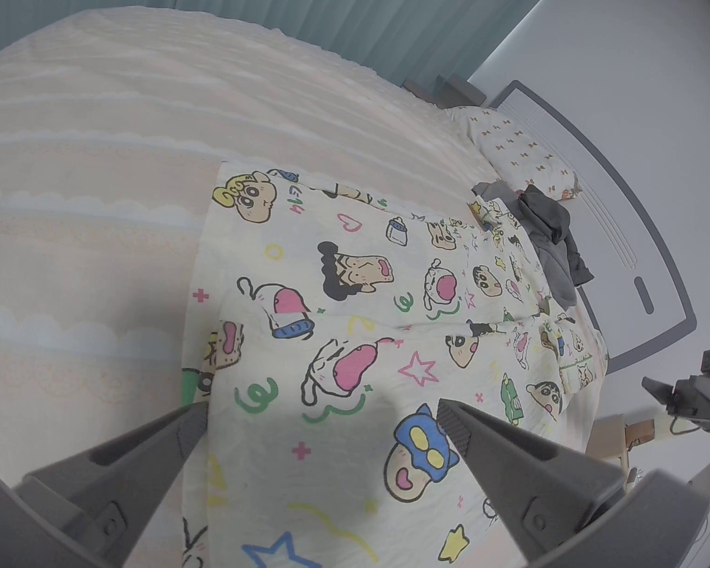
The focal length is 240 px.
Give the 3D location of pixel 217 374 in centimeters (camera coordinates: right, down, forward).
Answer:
(-6.0, 4.0, 9.1)

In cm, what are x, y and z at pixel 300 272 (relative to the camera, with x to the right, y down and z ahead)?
(-3.3, -0.7, 14.4)

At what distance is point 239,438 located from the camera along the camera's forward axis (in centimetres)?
8.1

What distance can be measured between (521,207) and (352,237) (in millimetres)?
452

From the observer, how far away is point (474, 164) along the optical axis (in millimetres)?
701

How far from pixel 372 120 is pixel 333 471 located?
47.7 centimetres

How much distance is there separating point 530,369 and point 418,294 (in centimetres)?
18.7

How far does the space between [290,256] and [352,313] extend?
2.08 inches

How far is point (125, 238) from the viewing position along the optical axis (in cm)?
9.3

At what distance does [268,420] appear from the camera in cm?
9.1

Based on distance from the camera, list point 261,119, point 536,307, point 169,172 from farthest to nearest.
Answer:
1. point 536,307
2. point 261,119
3. point 169,172

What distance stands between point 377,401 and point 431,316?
8.8cm

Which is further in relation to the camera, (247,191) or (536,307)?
(536,307)

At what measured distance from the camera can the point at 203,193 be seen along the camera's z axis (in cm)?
13.4

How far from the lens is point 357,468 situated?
0.309 ft

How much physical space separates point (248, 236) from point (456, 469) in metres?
0.185

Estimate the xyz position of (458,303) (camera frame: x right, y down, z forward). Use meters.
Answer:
(0.095, 0.017, 0.215)

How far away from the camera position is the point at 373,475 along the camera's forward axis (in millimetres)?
94

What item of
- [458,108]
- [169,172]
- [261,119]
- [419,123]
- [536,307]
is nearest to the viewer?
[169,172]

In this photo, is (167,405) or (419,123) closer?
(167,405)

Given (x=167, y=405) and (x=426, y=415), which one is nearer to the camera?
(x=167, y=405)

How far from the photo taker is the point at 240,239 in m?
0.132

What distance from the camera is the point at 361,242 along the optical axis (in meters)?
0.188
